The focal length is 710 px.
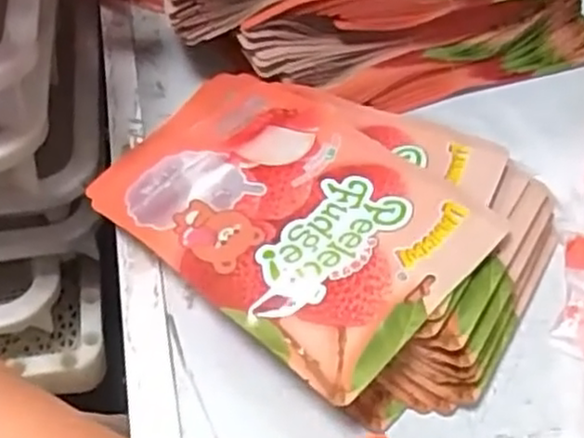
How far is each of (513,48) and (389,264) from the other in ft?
0.933

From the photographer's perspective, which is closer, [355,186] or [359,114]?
[355,186]

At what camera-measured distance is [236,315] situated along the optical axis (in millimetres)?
390

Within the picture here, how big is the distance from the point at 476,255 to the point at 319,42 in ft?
0.734

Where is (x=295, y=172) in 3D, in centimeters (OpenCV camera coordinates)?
(0.3, -3.1, 45.3)

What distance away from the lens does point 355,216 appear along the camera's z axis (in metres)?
0.427

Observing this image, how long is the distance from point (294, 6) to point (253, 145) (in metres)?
0.126

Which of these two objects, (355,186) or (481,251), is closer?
(481,251)

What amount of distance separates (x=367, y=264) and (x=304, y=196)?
0.226ft

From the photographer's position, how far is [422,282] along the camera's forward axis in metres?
0.391

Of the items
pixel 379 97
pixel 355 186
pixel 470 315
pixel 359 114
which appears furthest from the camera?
pixel 379 97

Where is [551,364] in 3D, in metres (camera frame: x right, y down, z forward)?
(0.152, 0.084, 0.412)

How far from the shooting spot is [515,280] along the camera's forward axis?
42.0cm

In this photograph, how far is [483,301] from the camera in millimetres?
394

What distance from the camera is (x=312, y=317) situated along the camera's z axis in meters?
0.381

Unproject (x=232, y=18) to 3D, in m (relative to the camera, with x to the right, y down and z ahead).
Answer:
(-0.043, -0.147, 0.509)

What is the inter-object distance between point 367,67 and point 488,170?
148mm

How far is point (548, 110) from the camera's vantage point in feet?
1.889

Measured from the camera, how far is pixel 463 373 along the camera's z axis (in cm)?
38.4

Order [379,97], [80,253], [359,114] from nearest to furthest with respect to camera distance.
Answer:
[359,114], [379,97], [80,253]

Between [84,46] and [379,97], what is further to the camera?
[84,46]

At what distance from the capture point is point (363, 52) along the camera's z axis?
547 millimetres

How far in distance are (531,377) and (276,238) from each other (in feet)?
0.550
